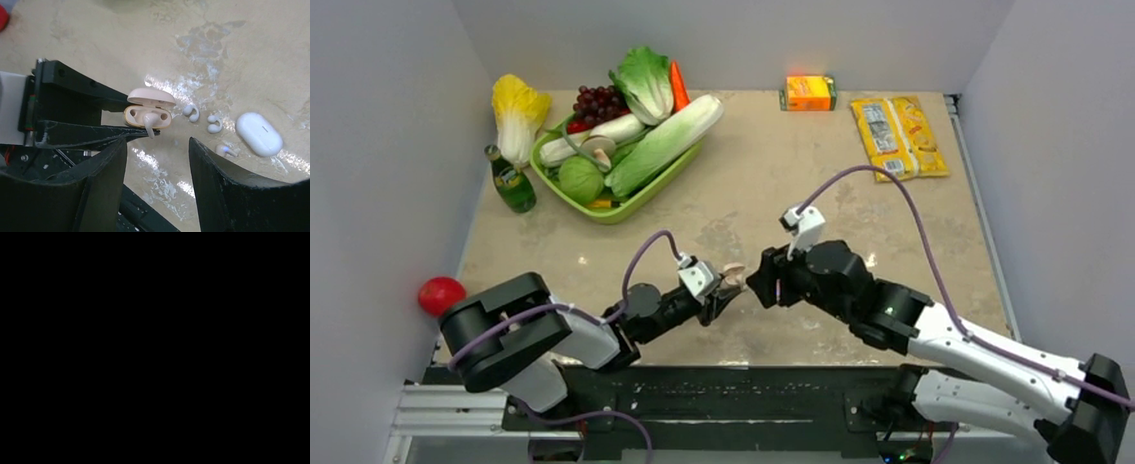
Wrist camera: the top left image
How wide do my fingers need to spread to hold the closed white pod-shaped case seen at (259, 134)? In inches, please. 1.6 inches.
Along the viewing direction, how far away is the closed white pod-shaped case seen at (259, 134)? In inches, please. 9.9 inches.
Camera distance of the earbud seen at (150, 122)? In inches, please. 7.8 inches.
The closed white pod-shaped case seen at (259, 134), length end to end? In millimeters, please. 67 millimeters.
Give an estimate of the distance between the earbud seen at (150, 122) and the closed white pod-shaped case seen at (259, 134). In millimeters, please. 152 millimeters.
